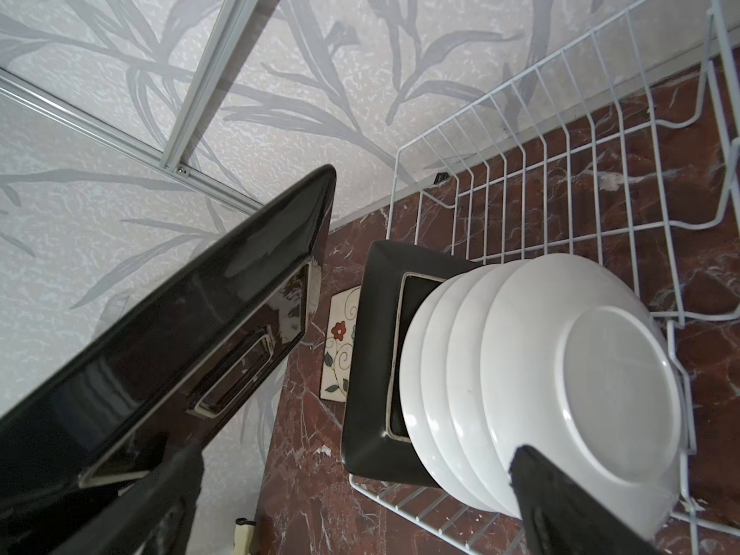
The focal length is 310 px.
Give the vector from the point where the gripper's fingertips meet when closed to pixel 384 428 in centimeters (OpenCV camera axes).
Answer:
(1.8, 6.5, 16.4)

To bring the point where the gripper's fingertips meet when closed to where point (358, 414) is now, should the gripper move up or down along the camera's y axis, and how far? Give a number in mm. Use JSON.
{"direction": "down", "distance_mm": 56}

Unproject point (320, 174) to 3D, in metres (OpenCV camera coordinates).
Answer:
(-0.022, -0.042, 0.135)

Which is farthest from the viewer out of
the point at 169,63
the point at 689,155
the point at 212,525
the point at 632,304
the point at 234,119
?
the point at 212,525

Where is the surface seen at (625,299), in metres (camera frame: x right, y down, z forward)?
(0.198, 0.016, 0.255)

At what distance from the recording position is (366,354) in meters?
0.273

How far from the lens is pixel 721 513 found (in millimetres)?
246

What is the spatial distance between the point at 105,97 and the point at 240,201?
314mm

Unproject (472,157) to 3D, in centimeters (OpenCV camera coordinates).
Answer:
(17.5, -19.3, 54.9)

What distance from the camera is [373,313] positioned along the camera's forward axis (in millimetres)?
284

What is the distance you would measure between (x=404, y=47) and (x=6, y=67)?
701 mm

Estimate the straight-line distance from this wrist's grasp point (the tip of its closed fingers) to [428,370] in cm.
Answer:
16.7

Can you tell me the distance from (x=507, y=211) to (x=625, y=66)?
196 millimetres

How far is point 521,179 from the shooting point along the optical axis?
1.506ft

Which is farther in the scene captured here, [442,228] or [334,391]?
[334,391]

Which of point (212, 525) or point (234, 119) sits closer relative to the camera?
point (234, 119)

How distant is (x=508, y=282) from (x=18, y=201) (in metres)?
0.814

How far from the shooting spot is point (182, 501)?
0.263 ft

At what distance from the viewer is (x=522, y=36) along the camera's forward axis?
39.1cm

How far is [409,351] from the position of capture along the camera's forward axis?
0.268 m

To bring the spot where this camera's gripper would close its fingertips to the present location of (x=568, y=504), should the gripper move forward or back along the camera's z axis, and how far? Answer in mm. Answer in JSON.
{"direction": "back", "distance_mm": 22}

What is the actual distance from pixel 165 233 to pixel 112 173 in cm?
14.9

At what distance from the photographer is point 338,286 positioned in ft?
2.370

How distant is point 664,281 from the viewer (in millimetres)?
312

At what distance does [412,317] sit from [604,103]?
0.368 metres

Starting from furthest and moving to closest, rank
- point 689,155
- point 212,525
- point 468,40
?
point 212,525 → point 468,40 → point 689,155

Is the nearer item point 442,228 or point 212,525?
point 442,228
